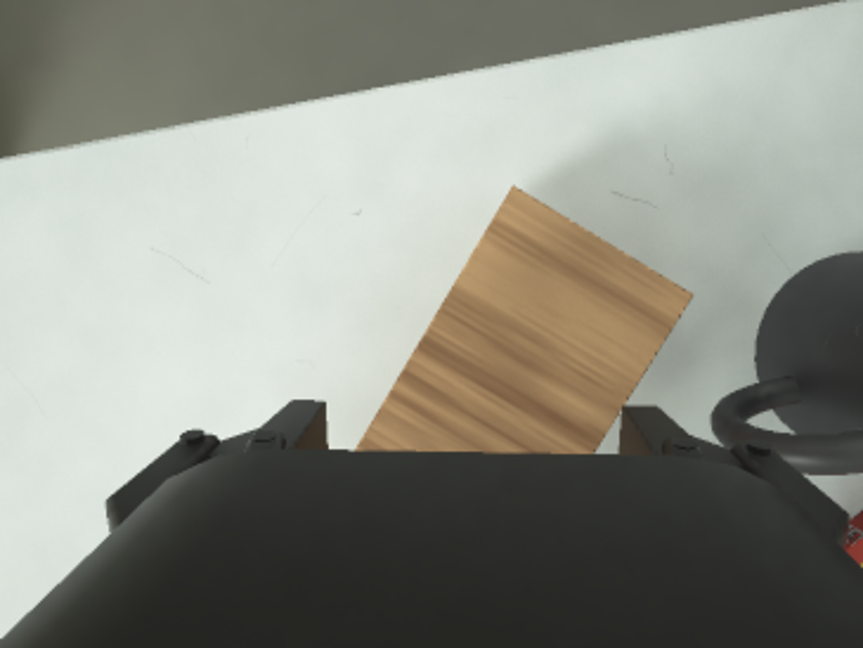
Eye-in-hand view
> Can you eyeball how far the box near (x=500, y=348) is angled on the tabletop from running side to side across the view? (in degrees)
59
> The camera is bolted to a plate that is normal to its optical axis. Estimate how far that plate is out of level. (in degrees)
7
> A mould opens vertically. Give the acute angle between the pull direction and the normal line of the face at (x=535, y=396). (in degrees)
0
